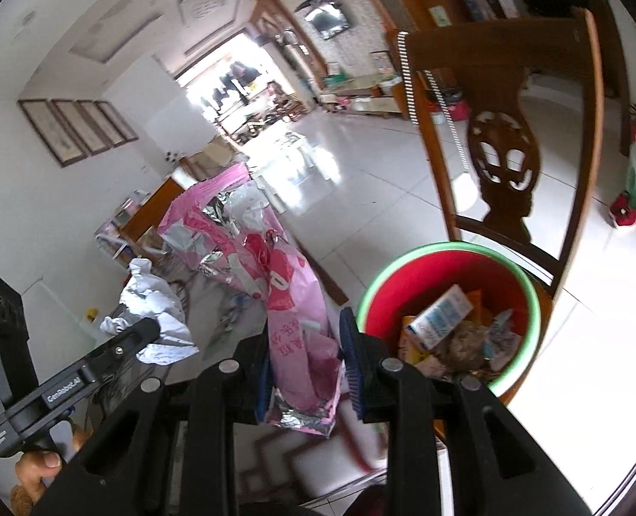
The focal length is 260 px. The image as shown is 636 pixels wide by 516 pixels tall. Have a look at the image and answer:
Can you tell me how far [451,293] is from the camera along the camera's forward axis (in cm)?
37.5

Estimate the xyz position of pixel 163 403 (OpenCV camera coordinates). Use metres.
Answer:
(-0.046, 0.045, 0.061)

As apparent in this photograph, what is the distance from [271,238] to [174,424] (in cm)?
9.2

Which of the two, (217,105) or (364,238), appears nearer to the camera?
(364,238)

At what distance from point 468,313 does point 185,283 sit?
609 millimetres

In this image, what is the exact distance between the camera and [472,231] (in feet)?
1.866

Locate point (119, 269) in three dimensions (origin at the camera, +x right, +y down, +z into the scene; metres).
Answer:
(-1.108, 0.076, 1.171)

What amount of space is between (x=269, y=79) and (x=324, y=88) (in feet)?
4.514

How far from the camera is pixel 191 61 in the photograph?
3.416 meters

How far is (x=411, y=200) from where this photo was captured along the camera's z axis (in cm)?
146.5

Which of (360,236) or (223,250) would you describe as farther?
(360,236)

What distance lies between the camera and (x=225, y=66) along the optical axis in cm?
376.4

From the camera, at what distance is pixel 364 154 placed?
215.8 cm

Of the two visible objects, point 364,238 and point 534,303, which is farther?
point 364,238

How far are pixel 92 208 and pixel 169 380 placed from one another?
148.8 centimetres

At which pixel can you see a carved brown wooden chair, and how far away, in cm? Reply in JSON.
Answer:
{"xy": [506, 152], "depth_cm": 35.7}

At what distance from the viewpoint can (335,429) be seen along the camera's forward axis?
194 millimetres

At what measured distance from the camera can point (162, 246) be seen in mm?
923
